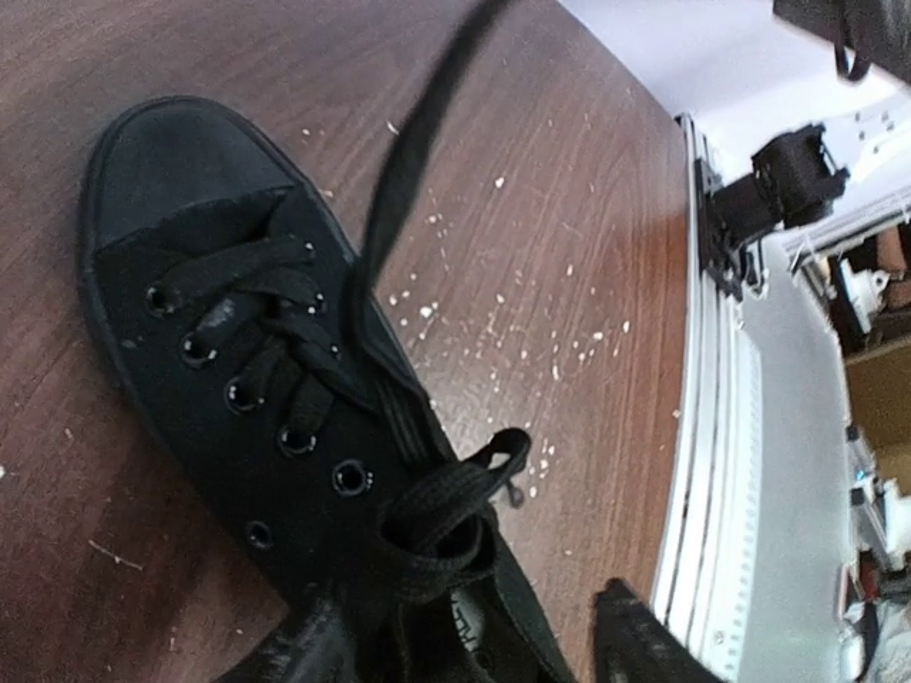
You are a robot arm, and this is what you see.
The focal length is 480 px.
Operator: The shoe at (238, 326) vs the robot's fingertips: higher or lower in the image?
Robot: The shoe at (238, 326) is higher in the image.
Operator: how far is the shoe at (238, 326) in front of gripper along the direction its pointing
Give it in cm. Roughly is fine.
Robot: 4 centimetres along the approach axis.
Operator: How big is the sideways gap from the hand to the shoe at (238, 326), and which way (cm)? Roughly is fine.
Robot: Approximately 6 centimetres to the left.
